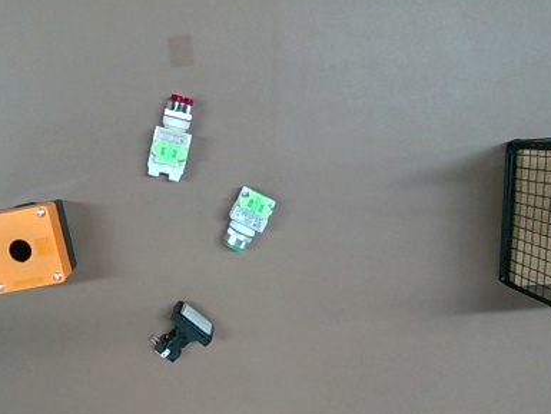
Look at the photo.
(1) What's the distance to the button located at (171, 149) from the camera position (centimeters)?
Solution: 55.4 cm
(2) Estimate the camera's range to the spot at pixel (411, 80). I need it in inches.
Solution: 23.9 in
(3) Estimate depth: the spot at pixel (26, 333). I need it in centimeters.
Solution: 57.9 cm
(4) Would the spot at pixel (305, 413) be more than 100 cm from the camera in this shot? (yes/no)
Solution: no
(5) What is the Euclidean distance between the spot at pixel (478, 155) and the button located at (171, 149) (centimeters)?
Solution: 32.8 cm
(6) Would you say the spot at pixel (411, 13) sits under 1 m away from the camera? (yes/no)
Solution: yes
